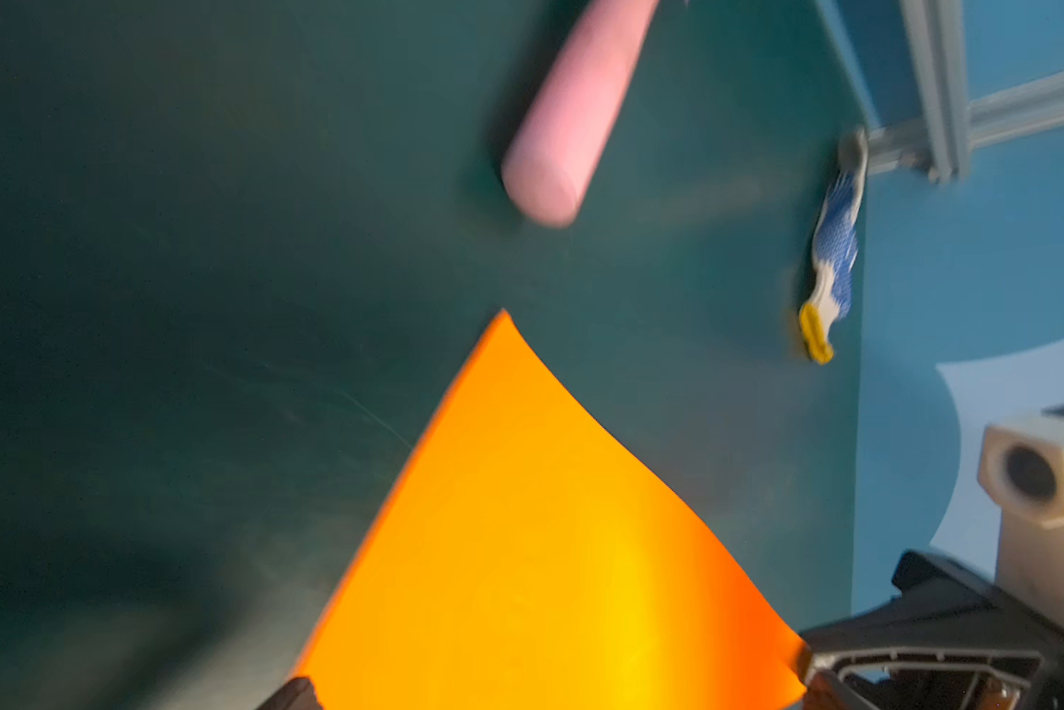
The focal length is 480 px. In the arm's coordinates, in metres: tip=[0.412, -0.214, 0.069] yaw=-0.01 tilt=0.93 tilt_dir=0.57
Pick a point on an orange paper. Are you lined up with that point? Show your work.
Orange paper: at (535, 600)
Spot straight below the gripper: (401, 607)
Error right in the image ≈ 0.052 m
Error up in the image ≈ -0.013 m
Image right, in the arm's axes = (cos(yaw), sin(yaw)) = (cos(-0.01), sin(-0.01)) = (1.000, -0.010)
Image up, in the arm's axes = (-sin(yaw), cos(yaw)) = (0.010, 1.000)
Move = error right × image right + error up × image up = 0.052 × (1.000, -0.010) + (-0.013) × (0.010, 1.000) = (0.052, -0.014) m
New position = tip + move = (0.412, -0.214) + (0.052, -0.014) = (0.464, -0.228) m
Distance to move = √(0.052² + (-0.014)²) = 0.054 m
Lined up (within 0.02 m)? 0.054 ≥ 0.02, so no
